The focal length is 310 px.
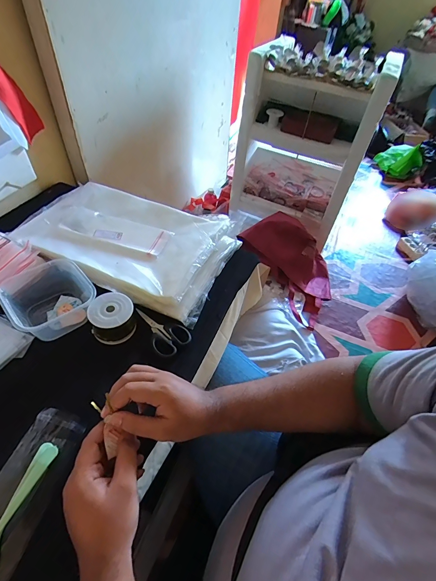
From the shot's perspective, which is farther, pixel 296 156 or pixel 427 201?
pixel 427 201

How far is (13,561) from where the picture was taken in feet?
1.035

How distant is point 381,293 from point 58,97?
1.408 m

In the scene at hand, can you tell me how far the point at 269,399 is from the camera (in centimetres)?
38.9

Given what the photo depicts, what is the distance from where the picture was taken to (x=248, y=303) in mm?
784

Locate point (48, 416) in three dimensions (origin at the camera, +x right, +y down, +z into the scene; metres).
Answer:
(-0.212, 0.157, 0.383)

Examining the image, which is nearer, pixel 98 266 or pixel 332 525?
pixel 332 525

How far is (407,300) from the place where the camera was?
4.584ft

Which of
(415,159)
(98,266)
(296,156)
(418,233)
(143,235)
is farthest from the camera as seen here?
(415,159)

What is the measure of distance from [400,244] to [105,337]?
5.279 ft

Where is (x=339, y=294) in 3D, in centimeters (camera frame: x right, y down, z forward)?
(55.0, 1.6, 138.1)

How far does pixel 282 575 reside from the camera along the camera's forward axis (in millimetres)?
264

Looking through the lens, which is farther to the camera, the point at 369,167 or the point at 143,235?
the point at 369,167

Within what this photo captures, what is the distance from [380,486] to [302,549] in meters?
0.090

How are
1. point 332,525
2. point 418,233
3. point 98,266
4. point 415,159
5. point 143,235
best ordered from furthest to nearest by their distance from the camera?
point 415,159 → point 418,233 → point 143,235 → point 98,266 → point 332,525

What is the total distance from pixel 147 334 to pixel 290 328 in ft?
2.377

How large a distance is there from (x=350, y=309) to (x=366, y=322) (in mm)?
85

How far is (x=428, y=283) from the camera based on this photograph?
1.237m

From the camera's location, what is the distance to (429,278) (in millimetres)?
1234

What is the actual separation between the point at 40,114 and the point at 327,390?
2.603ft

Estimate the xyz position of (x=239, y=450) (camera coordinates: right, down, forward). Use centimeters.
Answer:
(3.4, 24.9, 47.6)

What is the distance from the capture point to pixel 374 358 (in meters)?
0.394

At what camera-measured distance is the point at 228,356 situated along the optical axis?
22.60 inches
